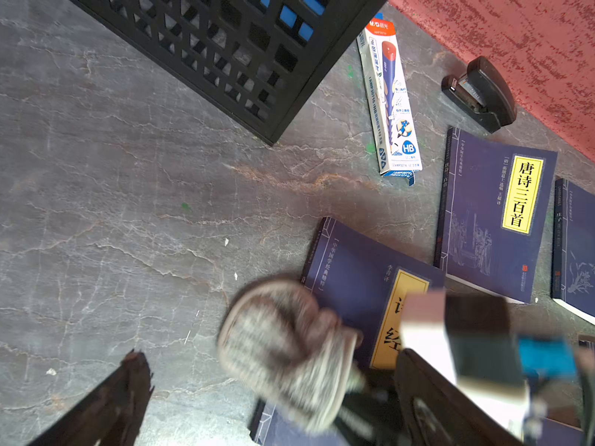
How much lateral travel brings the tool tip in line with the book at x=497, y=178? In mm, please. No need to be exact. Write numbers in words.
Answer: Two hundred ninety-two millimetres to the right
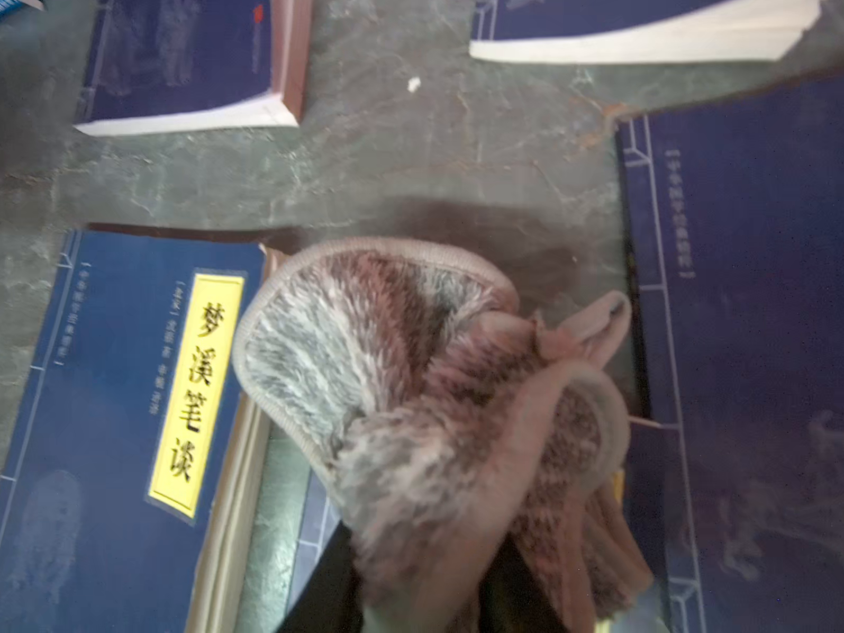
How much lateral travel brings the tool tip in line with the dark blue book at x=524, y=29? In mm, please. No need to be exact. Write numbers in words.
Answer: Forty-five millimetres to the right
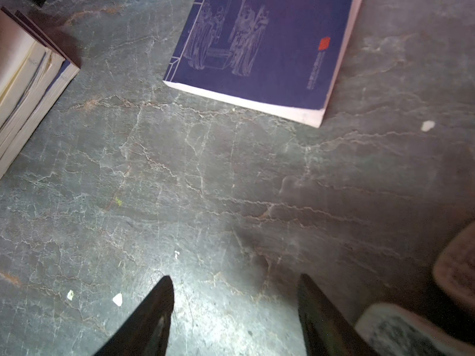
How much lateral travel brings the tool tip in line with the blue book at x=258, y=53? In mm, please. No need to be exact. Write numbers in words.
Answer: Sixteen millimetres to the right
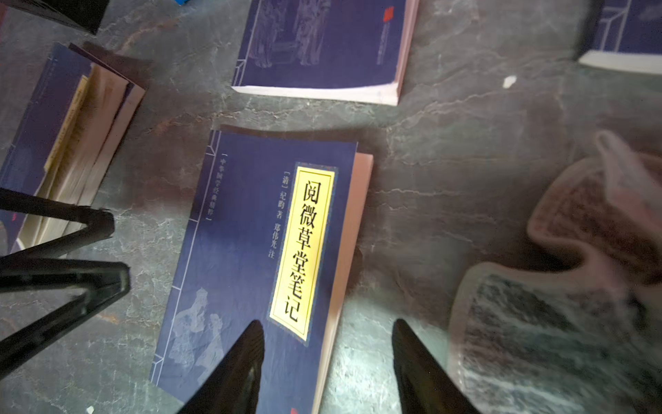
How much lateral travel brings the tool tip in line with the blue cover at x=60, y=66? In mm, please. No need to be exact. Write numbers in words.
Answer: Two hundred eighty-seven millimetres to the left
